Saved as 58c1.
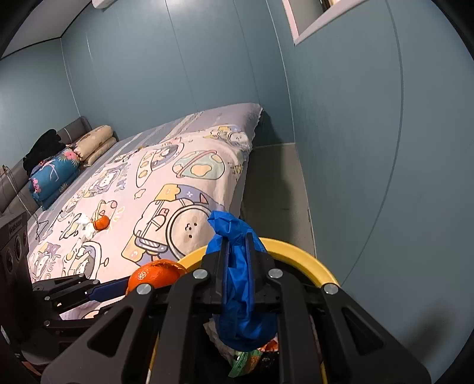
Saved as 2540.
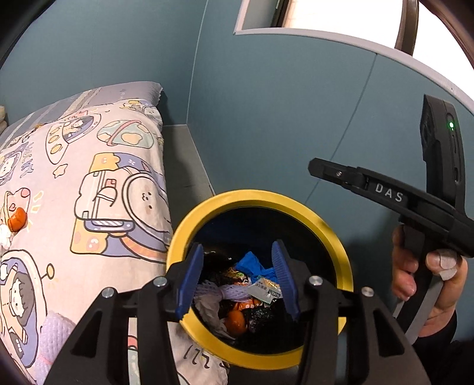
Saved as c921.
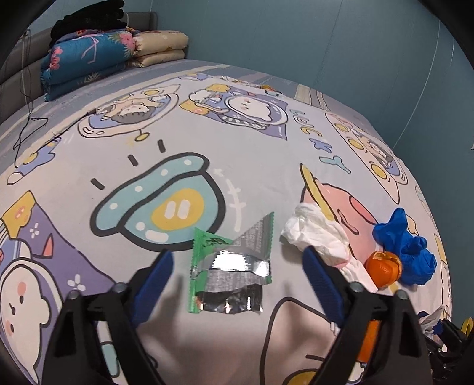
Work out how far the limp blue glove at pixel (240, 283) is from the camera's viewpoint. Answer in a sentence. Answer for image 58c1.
From where the picture was taken, the limp blue glove at pixel (240, 283) is about 3.3 inches away.
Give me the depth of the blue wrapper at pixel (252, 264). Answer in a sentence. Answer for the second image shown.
In camera coordinates, the blue wrapper at pixel (252, 264) has a depth of 15.2 inches.
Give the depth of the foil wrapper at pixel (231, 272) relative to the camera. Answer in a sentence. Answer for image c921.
The z-distance from the camera to the foil wrapper at pixel (231, 272) is 4.4 inches.
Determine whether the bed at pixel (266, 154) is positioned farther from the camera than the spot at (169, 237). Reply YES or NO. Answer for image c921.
YES.
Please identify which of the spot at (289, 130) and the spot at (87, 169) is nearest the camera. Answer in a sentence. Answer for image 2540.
The spot at (289, 130) and the spot at (87, 169) differ in depth, and the closer of them is the spot at (87, 169).
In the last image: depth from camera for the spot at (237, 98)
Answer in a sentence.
The distance between the lens and the spot at (237, 98) is 16.9 inches.
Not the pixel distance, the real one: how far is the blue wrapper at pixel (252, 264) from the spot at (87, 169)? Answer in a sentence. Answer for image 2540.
Between the blue wrapper at pixel (252, 264) and the spot at (87, 169), the distance is 16.5 inches.
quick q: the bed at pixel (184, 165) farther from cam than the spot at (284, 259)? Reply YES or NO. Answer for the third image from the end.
YES.
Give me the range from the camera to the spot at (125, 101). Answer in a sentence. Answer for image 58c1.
The distance between the camera and the spot at (125, 101) comes out to 63.5 inches.
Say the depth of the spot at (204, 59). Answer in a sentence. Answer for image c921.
From the lens, the spot at (204, 59) is about 51.3 inches away.
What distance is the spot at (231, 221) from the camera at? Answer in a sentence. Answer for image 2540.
The camera sees the spot at (231, 221) at a depth of 12.4 inches.
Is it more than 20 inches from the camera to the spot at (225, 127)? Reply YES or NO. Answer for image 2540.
YES.
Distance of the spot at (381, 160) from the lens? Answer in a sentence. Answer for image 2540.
The distance between the lens and the spot at (381, 160) is 9.0 inches.
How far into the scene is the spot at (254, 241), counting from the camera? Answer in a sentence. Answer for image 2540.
The distance from the camera to the spot at (254, 241) is 14.6 inches.
